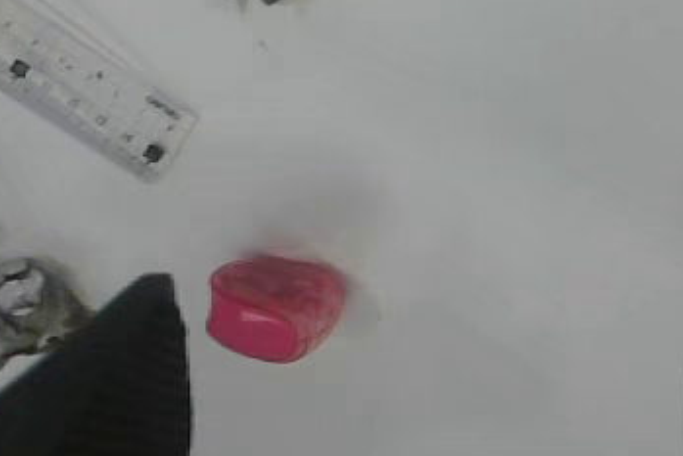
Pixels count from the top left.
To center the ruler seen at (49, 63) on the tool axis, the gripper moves 12.2 centimeters to the left and 4.8 centimeters down.
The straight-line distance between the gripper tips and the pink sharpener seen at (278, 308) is 17.7 centimeters.
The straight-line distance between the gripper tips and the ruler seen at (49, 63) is 23.5 centimeters.
